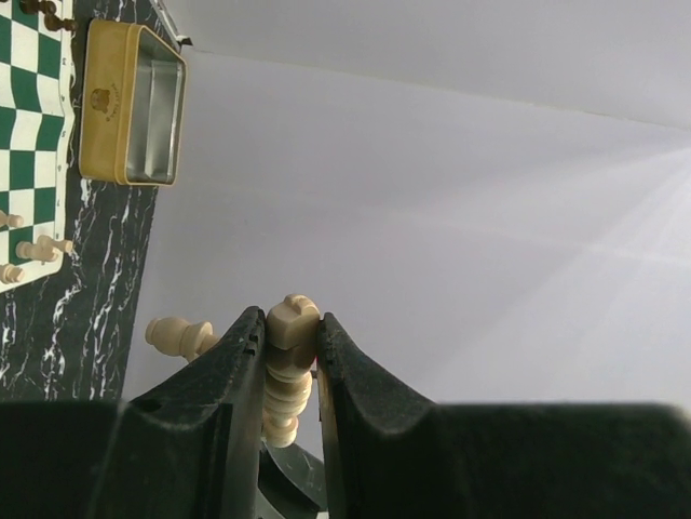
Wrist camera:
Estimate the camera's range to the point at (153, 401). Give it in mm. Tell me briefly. The camera is separated from the point at (153, 401) by 71 mm.
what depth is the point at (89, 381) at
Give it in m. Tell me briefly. The point at (89, 381) lies at roughly 0.616 m from the camera.
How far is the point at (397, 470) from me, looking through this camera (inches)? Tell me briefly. The point at (397, 470) has a depth from the camera of 1.6 in.
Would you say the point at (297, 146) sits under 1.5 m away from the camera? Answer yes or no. yes
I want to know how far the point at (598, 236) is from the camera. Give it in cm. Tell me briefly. The distance between the lens and the point at (598, 236) is 84.7 cm.
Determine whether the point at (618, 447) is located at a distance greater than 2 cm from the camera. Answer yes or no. yes
